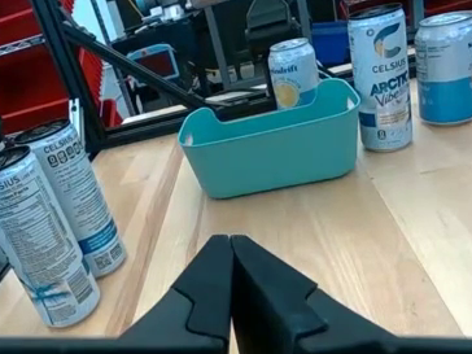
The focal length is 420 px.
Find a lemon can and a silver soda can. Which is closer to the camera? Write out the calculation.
Lemon can: pixel (293, 64), depth ≈ 57.0 cm
Silver soda can: pixel (53, 141), depth ≈ 36.3 cm
Depths: 36.3 < 57.0
Closer: silver soda can
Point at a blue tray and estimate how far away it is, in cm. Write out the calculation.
Position in the image: (275, 149)
Edge pixels: (190, 160), (357, 122)
Span in pixels = √((357 - 190)² + (160 - 122)²) = 171 px
Physical span ≈ 18.1 cm
Distance = focal length × physical span / span in pixels = 420 × 18.1 / 171 = 44.5 cm
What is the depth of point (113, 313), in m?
0.372
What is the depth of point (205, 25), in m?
3.074
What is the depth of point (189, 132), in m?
0.549
